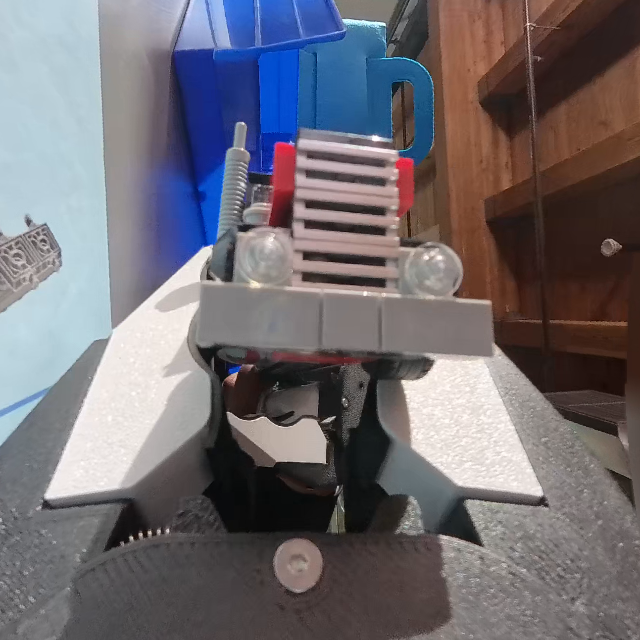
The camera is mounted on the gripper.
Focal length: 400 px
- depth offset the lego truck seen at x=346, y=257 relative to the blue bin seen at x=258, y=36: -0.153 metres
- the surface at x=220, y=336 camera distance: 0.064 metres
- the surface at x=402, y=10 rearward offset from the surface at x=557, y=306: 1.163 metres
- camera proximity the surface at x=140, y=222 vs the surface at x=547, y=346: The surface at x=140, y=222
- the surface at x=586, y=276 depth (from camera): 3.293 metres
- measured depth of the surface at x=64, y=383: 0.079 metres
